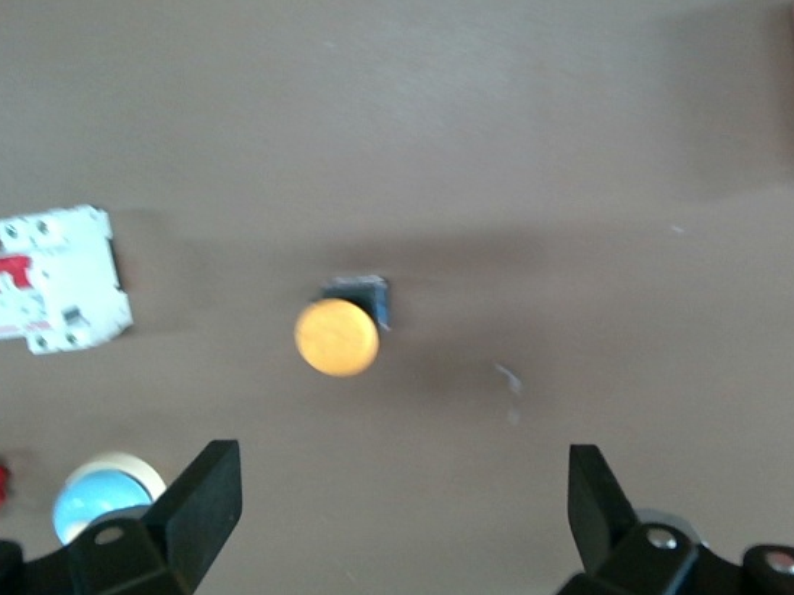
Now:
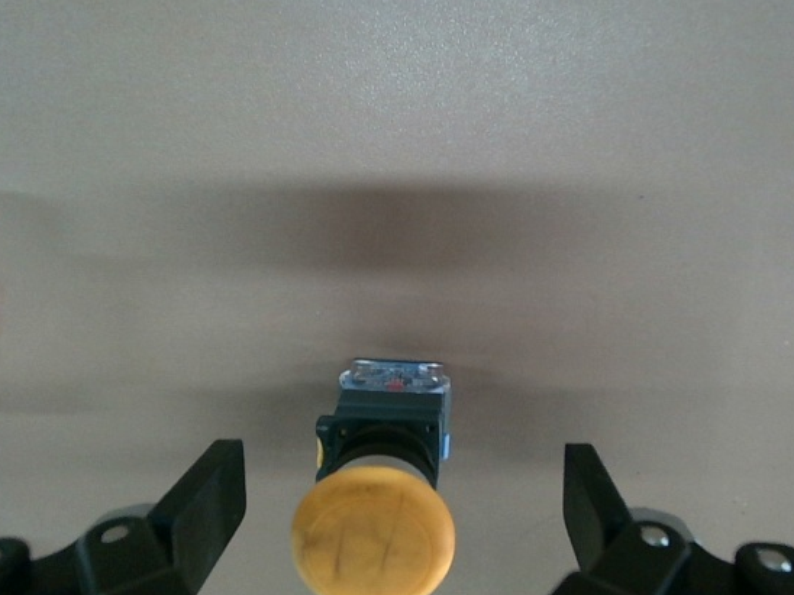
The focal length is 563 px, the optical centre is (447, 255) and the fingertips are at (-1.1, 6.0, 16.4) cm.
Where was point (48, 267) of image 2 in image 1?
[160, 248]
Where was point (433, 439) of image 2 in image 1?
[372, 303]
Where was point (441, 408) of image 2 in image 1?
[376, 290]
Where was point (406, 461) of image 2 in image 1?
[354, 305]
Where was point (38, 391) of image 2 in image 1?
[160, 320]
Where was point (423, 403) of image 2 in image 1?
[367, 288]
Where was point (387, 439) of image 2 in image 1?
[345, 300]
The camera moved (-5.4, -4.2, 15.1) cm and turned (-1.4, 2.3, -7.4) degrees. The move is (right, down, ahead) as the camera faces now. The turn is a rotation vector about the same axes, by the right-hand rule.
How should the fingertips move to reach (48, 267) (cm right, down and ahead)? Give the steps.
Match in image 1: (160, 248)
Lens distortion: small
With the camera's turn undone = (160, 248) rotated by (1.4, -2.3, 7.4) degrees = (135, 195)
Disparity in x = 135 - 48 = 87 px
Pixels from centre = 135 - 447 = -312 px
Depth = (focal length · move right - pixels from centre · move ahead) / disparity = (563 · (-5.4) - (-312) · 15.1) / 87 = (-3040.2 - (-4711.2)) / 87 = 1671 / 87 = 19.2 cm
Right of the camera ≈ -13.8 cm
Down from the camera ≈ 0.4 cm
From the fingertips = (right, down, depth) - fingertips = (-13.8, 0.4, 19.2) - (-1.1, 6.0, 16.4) = (-12.7, -5.6, 2.8) cm
If I closed now, would that point be between the fingertips? no
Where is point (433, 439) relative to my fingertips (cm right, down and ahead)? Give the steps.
Match in image 1: (372, 303)
Lens distortion: small
With the camera's turn undone = (372, 303) rotated by (1.4, -2.3, 7.4) degrees = (344, 278)
Disparity in y = 278 - 439 = -161 px
Pixels from centre = 278 - 255 = 23 px
Depth = (focal length · move down - pixels from centre · move ahead) / disparity = (563 · (-4.2) - 23 · 15.1) / (-161) = (-2364.6 - 347.3) / (-161) = -2711.9 / (-161) = 16.8 cm
Right of the camera = (x - centre x) · depth / focal length = (433 - 447) · 16.8 / 563 = -0.4 cm
Down from the camera = (y - centre y) · depth / focal length = (439 - 255) · 16.8 / 563 = 5.5 cm
From the fingertips = (right, down, depth) - fingertips = (-0.4, 5.5, 16.8) - (-1.1, 6.0, 16.4) = (0.7, -0.5, 0.4) cm
If I closed now, would that point be between the fingertips? yes
